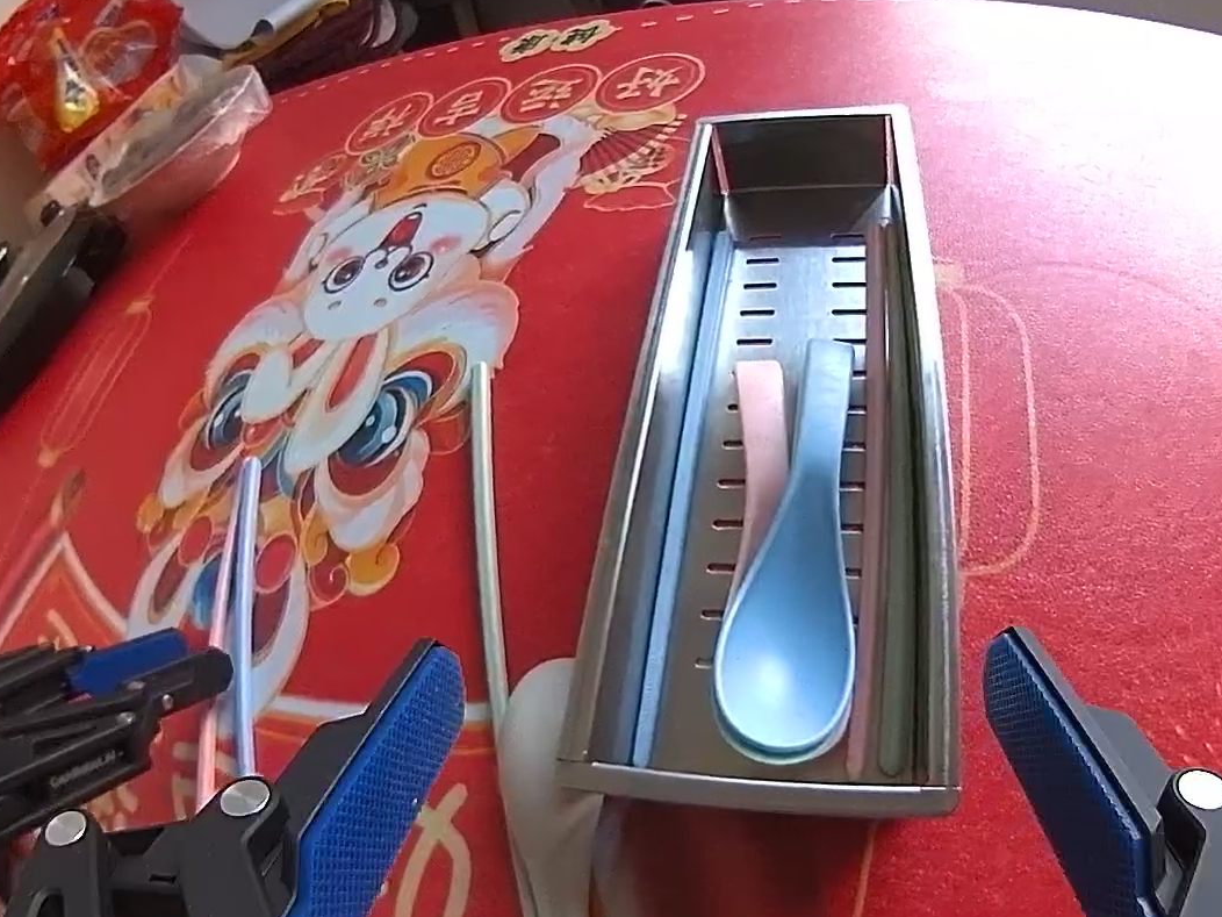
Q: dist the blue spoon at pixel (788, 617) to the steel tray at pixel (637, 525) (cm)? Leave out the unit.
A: 5.1
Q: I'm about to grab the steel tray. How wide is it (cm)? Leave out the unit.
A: 9.4
